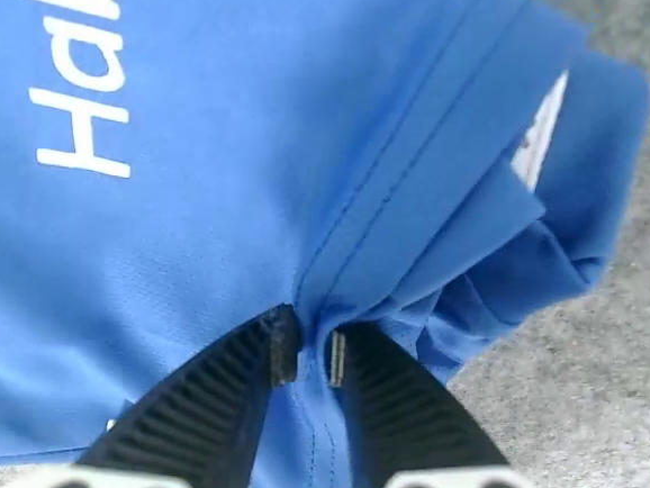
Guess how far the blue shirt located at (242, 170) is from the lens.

About 13 centimeters.

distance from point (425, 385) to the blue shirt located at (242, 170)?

Around 7 centimeters.

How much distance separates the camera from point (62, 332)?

About 15 centimeters.

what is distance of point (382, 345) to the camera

Looks like 11 centimeters.

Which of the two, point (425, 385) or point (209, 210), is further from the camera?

Point (209, 210), I'd say.

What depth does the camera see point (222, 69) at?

It's 11 centimeters away.

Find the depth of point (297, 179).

Roughly 12 centimeters from the viewpoint.

